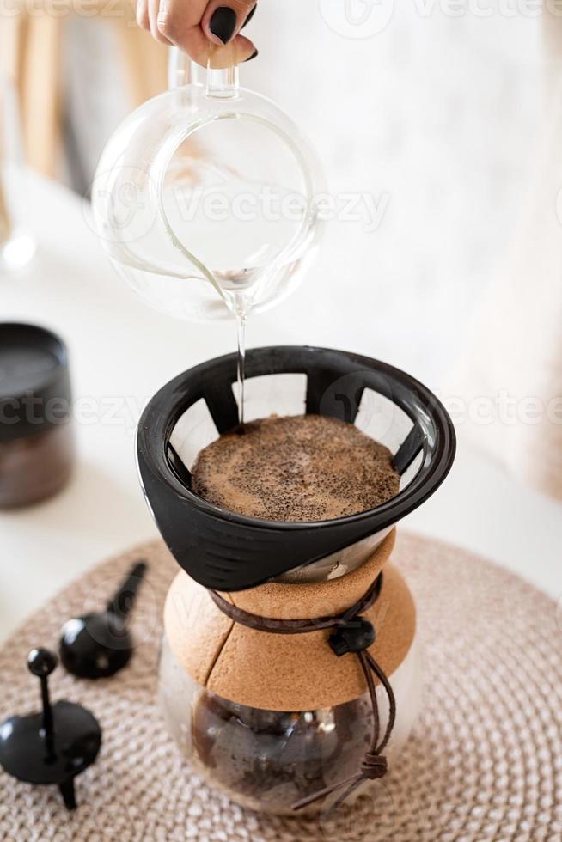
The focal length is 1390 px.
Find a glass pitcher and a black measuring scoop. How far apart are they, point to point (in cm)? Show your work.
Glass pitcher: pixel (208, 198), depth ≈ 65.3 cm
Black measuring scoop: pixel (102, 633), depth ≈ 69.5 cm
Offset across the image ≈ 21.8 cm
Depth offset = 69.5 - 65.3 = 4.2 cm
Total distance = sqrt(offset across the image^2 + depth offset^2) = sqrt(21.8^2 + 4.2^2) = 22.2 cm
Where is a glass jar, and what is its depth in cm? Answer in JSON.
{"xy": [280, 738], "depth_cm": 58.1}
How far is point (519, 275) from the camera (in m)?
0.808
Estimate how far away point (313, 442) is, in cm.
60.2
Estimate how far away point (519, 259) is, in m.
0.802
